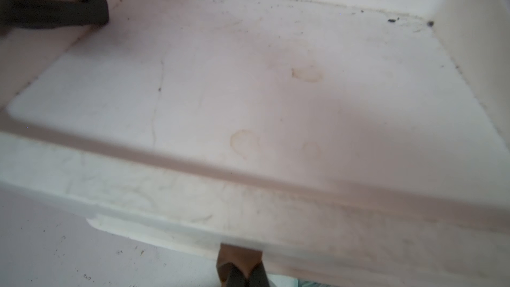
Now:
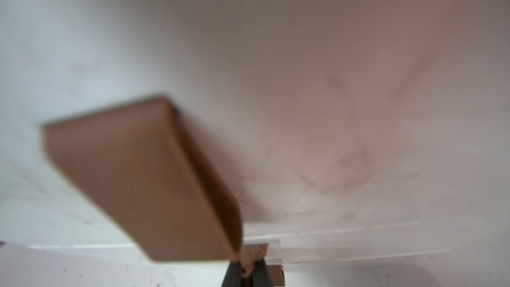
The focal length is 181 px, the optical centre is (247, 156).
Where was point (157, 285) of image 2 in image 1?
[142, 251]
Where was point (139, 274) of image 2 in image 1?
[124, 241]
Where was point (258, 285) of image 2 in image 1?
on the gripper
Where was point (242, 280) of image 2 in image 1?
on the gripper
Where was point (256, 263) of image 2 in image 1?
on the gripper
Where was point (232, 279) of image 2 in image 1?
on the gripper
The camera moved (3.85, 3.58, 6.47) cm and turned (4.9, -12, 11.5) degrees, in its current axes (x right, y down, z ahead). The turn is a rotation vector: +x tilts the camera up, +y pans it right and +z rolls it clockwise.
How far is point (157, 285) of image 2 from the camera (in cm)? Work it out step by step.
Match in image 1: (142, 251)
Lens distortion: small, but non-square pixels can throw off triangulation
Depth ≈ 21.5 cm
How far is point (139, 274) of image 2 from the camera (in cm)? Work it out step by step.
Match in image 1: (124, 241)
Lens distortion: small, but non-square pixels can throw off triangulation
Depth ≈ 22.6 cm
